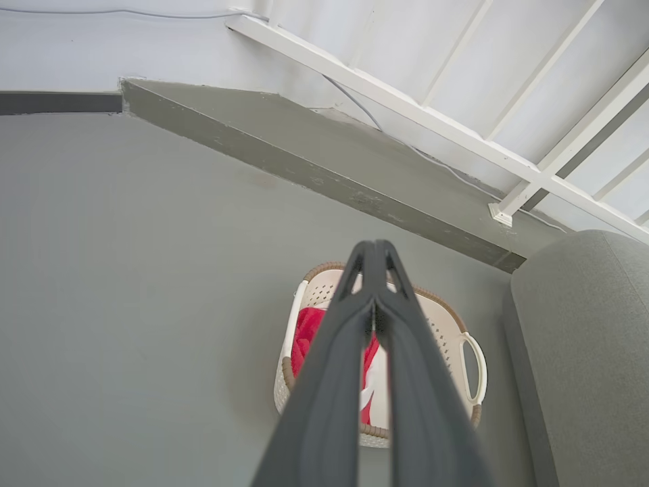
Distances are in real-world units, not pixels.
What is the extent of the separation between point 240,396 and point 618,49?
115.3cm

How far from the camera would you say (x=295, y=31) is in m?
0.79

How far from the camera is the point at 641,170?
0.77 metres

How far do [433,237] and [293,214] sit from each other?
1.253ft

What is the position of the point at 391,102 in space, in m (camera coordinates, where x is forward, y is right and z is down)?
(0.767, 0.160, -0.338)

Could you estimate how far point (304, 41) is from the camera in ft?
2.45

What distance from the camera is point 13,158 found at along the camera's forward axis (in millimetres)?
592

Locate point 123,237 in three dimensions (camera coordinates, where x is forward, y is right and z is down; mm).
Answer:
(575, -329, -11)

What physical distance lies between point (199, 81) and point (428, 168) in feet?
2.17

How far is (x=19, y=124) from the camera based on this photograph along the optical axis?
2.100ft

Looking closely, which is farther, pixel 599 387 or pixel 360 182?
pixel 360 182

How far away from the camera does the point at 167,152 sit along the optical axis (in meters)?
0.73

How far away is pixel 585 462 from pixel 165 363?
1.968 feet

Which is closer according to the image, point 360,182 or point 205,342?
point 205,342

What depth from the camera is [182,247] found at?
601 millimetres

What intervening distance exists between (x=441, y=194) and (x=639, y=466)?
699mm

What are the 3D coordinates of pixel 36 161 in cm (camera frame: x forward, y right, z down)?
(60.5, -50.1, -14.2)

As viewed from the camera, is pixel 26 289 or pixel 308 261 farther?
pixel 308 261

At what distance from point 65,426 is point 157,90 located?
0.63 metres

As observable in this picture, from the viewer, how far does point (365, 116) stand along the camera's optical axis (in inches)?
39.66

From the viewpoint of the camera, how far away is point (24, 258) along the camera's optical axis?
50.0 centimetres
